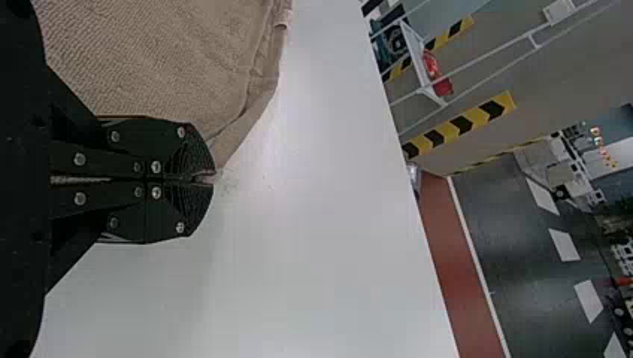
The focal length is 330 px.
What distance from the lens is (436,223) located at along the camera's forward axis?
95.12 inches

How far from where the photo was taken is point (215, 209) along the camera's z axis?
0.242 m

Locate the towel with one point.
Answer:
(164, 60)

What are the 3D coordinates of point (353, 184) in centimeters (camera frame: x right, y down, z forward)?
(3.7, 0.8, 37.6)

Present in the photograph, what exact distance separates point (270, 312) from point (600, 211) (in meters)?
14.879

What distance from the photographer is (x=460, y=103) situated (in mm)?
2009

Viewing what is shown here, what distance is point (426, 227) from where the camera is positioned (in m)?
2.264

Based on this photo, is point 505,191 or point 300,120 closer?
point 300,120

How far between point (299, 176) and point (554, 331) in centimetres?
442.8

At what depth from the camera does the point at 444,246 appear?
2.340 metres

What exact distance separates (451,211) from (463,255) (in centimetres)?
37.8

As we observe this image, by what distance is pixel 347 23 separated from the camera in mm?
545

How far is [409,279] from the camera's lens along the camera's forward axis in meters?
0.379

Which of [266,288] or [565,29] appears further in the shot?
[565,29]

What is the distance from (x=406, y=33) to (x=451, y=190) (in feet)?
4.832

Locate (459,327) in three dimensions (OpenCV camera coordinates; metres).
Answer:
(0.878, 0.956, 2.049)

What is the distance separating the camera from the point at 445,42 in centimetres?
218.2

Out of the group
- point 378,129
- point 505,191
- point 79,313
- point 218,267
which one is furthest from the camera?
point 505,191
